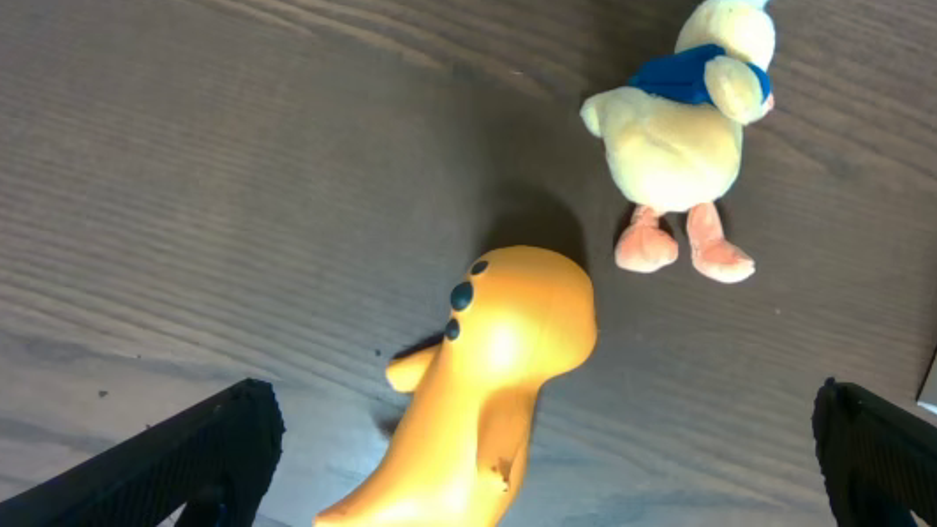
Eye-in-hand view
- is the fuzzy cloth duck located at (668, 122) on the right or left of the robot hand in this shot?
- right
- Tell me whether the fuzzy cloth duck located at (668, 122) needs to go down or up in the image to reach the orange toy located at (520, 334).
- down
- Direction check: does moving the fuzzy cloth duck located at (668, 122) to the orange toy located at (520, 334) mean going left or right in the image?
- left
